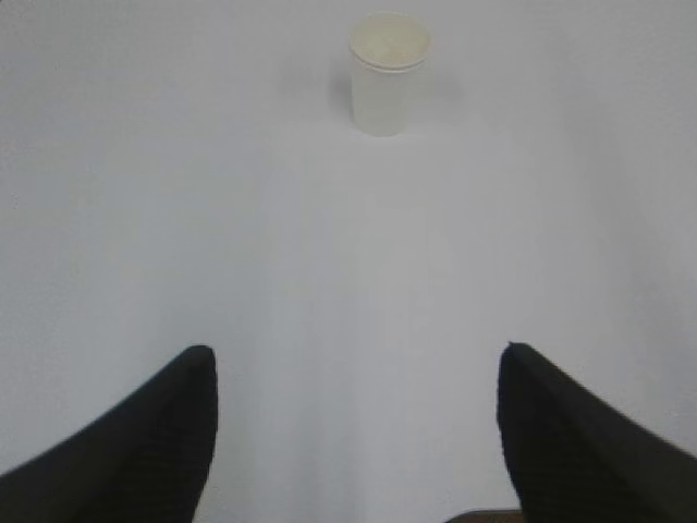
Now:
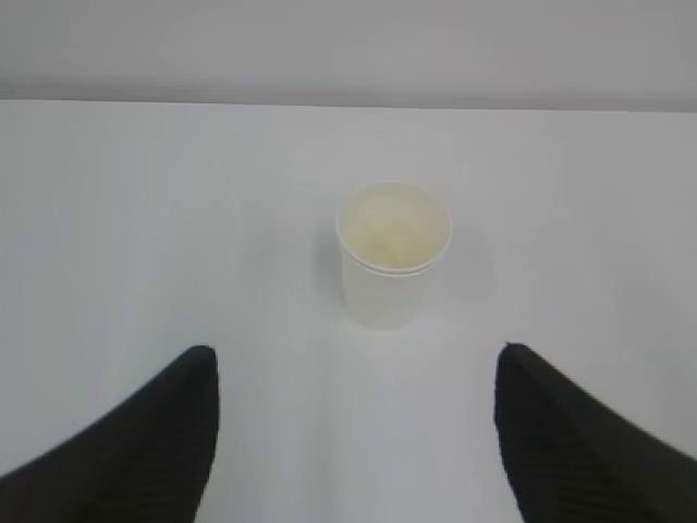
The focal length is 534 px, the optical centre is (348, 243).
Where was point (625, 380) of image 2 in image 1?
[558, 178]
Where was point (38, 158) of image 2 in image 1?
[114, 30]
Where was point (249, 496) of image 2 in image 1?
[296, 235]
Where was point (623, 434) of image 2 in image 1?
on the gripper
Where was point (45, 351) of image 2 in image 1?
[146, 153]
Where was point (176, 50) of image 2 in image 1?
out of view
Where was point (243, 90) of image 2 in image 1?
out of view
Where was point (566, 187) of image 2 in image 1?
[532, 54]
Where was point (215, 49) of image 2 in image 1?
out of view
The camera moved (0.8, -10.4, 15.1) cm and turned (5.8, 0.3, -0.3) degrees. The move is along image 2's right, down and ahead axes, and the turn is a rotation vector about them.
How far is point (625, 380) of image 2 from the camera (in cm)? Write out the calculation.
In image 1: (558, 178)
Lens distortion: small
With the camera's turn undone = (558, 178) rotated by (-5.8, -0.3, 0.3) degrees = (554, 234)
Shift in y = 234 - 380 = -146 px
Pixels from centre = 234 - 243 = -9 px
Depth = (focal length * move down - pixels from centre * move ahead) / shift = (534 * (-10.4) - (-9) * 15.1) / (-146) = (-5553.6 - (-135.9)) / (-146) = -5417.7 / (-146) = 37.1 cm
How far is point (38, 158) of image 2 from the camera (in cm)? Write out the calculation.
In image 1: (114, 30)
Lens distortion: small
With the camera's turn undone = (114, 30) rotated by (-5.8, -0.3, 0.3) degrees = (120, 89)
Shift in x = 120 - 38 = 82 px
Pixels from centre = 120 - 348 = -228 px
Depth = (focal length * move right - pixels from centre * move ahead) / shift = (534 * 0.8 - (-228) * 15.1) / 82 = (427.2 - (-3442.8)) / 82 = 3870 / 82 = 47.2 cm
